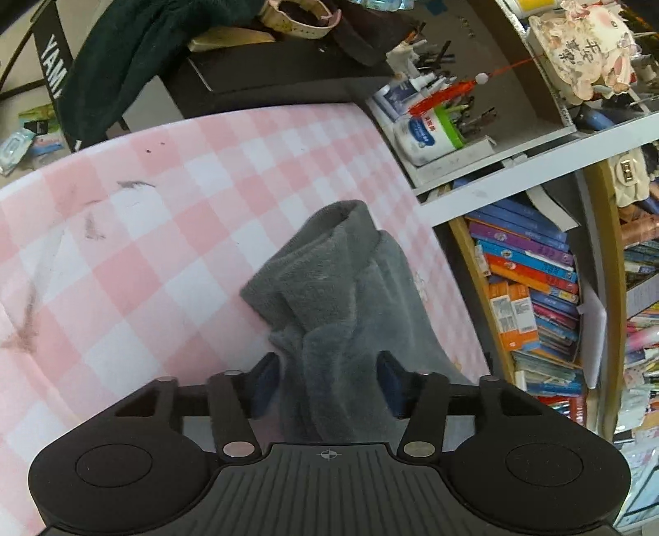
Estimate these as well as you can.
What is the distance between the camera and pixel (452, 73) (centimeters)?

48 cm

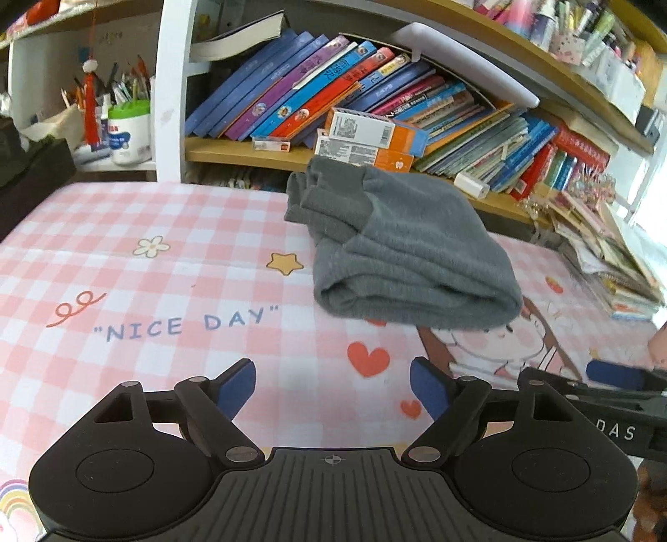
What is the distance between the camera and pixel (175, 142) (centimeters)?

34 cm

